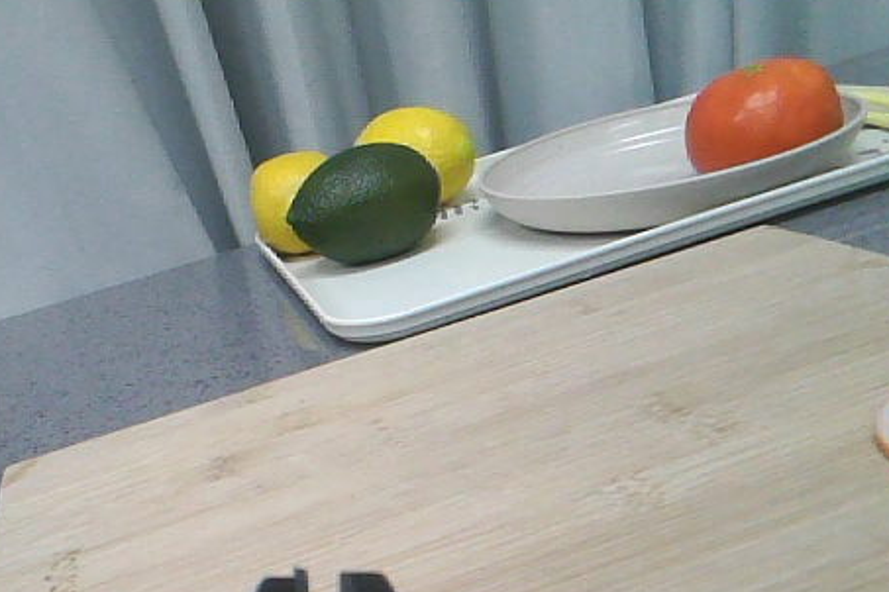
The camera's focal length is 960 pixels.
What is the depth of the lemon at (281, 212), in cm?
59.0
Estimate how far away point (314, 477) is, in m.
0.30
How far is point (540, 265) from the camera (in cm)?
47.7
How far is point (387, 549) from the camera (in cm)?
25.4
